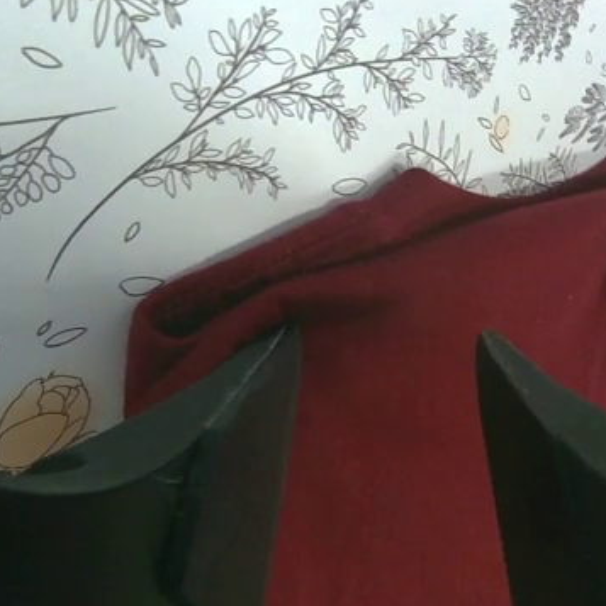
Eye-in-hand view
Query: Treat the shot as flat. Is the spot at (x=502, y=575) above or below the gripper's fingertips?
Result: The spot at (x=502, y=575) appears below the gripper's fingertips in the shot.
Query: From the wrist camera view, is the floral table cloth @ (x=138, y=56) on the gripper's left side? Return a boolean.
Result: True
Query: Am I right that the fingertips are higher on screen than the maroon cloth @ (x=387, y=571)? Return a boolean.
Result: True.
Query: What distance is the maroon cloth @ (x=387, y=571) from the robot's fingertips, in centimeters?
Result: About 9.6 centimeters straight-line.
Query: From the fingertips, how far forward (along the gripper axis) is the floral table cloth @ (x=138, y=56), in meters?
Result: The floral table cloth @ (x=138, y=56): 0.017 meters.
